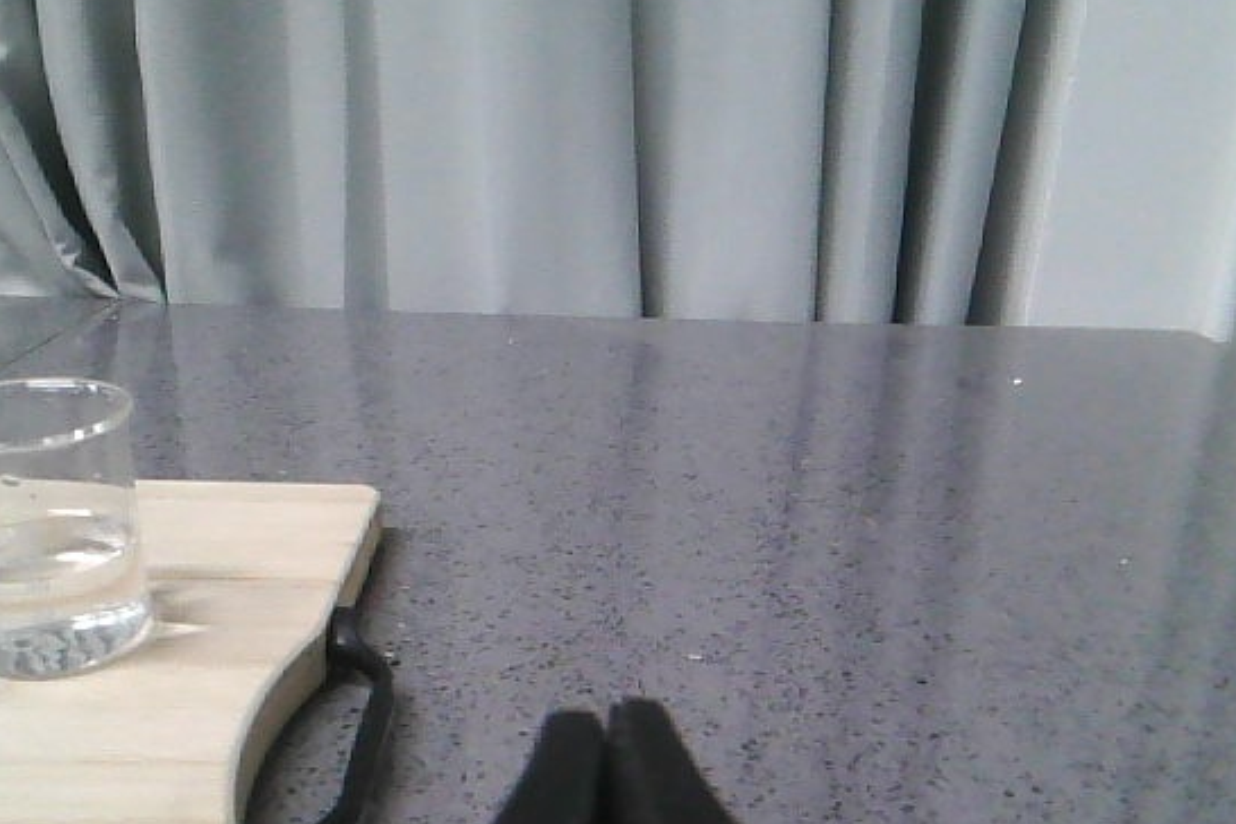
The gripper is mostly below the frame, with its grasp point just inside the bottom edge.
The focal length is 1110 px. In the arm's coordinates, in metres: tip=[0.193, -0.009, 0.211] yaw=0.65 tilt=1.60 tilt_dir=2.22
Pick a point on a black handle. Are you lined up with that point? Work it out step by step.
Black handle: at (367, 752)
Spot straight below the gripper: below the image
Gap right in the image: about -0.057 m
Gap up in the image: about 0.118 m
Image right, in the arm's axes = (cos(yaw), sin(yaw)) = (cos(0.65), sin(0.65)) = (0.796, 0.605)
Image up, in the arm's axes = (-sin(yaw), cos(yaw)) = (-0.605, 0.796)
Move = gap right * image right + gap up * image up = -0.057 * (0.796, 0.605) + 0.118 * (-0.605, 0.796) = (-0.117, 0.059) m
Goal = tip + move = (0.193, -0.009) + (-0.117, 0.059) = (0.076, 0.050) m
Distance to move = sqrt((-0.117)^2 + 0.059^2) = 0.131 m
Lined up (within 0.02 m)? 0.131 >= 0.02, so no
